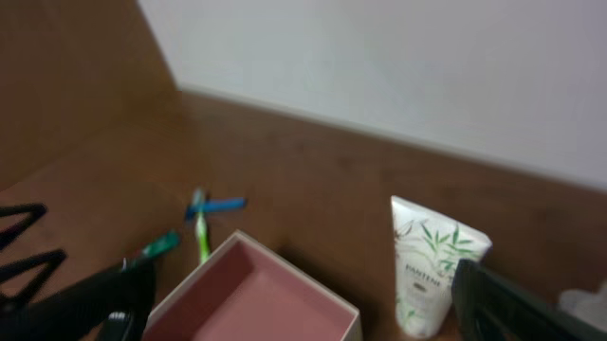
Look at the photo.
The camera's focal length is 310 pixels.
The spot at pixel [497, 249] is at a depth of 43 cm.
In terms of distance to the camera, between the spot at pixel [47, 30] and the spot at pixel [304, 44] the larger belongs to the spot at pixel [47, 30].
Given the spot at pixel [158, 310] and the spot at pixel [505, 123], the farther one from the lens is the spot at pixel [505, 123].
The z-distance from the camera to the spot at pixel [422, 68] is 51 cm.
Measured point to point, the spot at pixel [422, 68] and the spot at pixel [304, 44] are 24 cm apart.
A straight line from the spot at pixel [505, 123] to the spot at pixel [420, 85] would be 14 cm long.
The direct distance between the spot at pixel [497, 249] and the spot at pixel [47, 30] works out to 107 cm.
